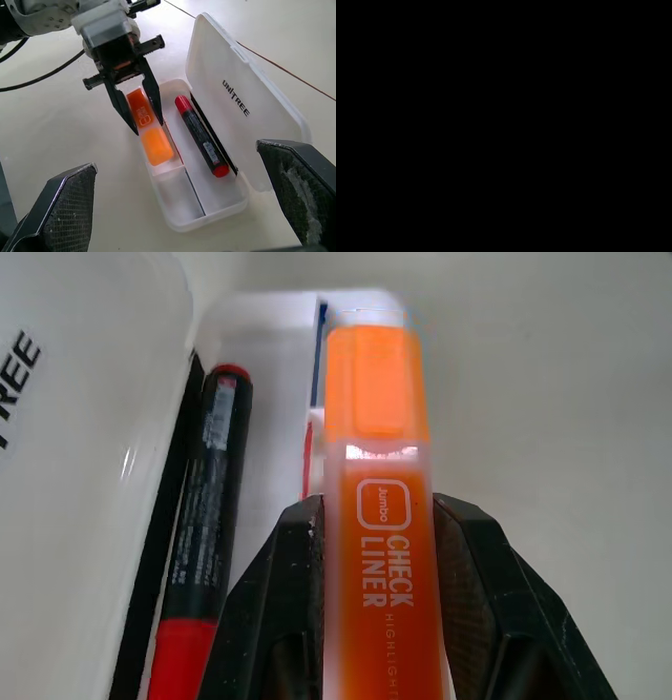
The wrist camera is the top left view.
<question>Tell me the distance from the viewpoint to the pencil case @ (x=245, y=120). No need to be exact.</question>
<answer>0.23 meters</answer>
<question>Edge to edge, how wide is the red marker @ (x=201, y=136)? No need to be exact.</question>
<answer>0.02 meters</answer>
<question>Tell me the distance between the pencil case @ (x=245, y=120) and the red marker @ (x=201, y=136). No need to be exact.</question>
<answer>0.06 meters</answer>
